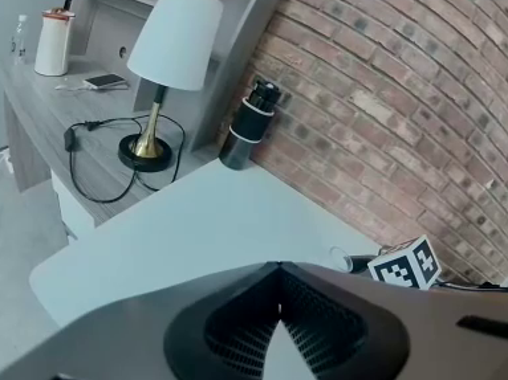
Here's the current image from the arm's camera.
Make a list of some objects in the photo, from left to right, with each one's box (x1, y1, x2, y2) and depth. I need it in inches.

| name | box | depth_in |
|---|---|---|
| smartphone | [84, 73, 127, 89] | 23.0 |
| black thermos bottle | [220, 79, 281, 169] | 18.9 |

